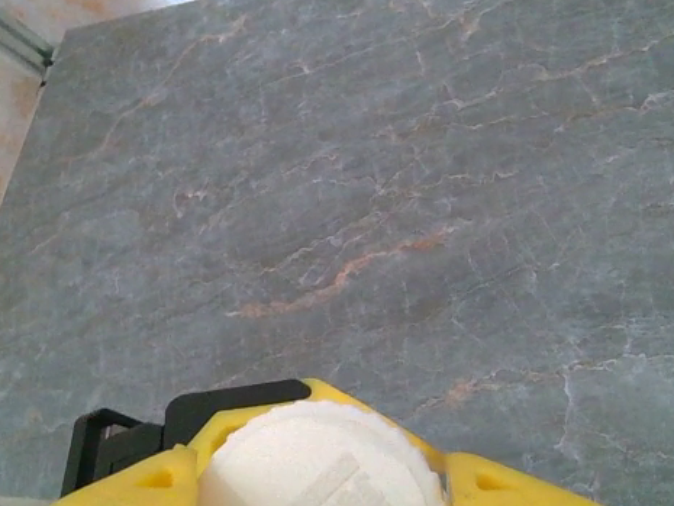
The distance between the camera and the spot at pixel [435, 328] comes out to 35.1 cm.
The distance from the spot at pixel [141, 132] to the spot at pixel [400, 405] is 37.5 cm.
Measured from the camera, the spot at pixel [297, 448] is 8.3 cm away.
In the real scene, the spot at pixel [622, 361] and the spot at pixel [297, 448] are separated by 26.9 cm, point to point.
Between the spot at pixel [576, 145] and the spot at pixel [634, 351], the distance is 13.0 cm.
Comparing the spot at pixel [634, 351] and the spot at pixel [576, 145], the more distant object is the spot at pixel [576, 145].
